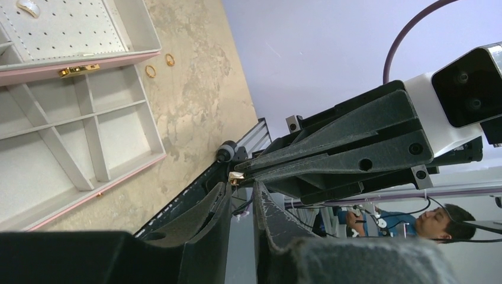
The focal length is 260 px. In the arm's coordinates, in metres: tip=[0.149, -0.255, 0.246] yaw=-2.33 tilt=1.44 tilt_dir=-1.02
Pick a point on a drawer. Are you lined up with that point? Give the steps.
Drawer: pixel (80, 139)
Where the gripper would land if lowered straight down: (46, 215)
Offset right in the picture ≈ 0.016 m
Offset up in the picture ≈ 0.091 m
Picture right, in the arm's axes = (cos(yaw), sin(yaw)) = (cos(-2.33), sin(-2.33)) = (-0.688, -0.725)
Picture up, in the arm's axes = (-sin(yaw), cos(yaw)) = (0.725, -0.688)
Move = offset right * picture right + offset up * picture up = 0.016 * (-0.688, -0.725) + 0.091 * (0.725, -0.688) = (0.055, -0.074) m
Target = tip + move = (0.149, -0.255) + (0.055, -0.074) = (0.204, -0.329) m
Length of the move = sqrt(0.055^2 + (-0.074)^2) = 0.092 m
Lined up (within 0.02 m)? 0.092 >= 0.02, so no
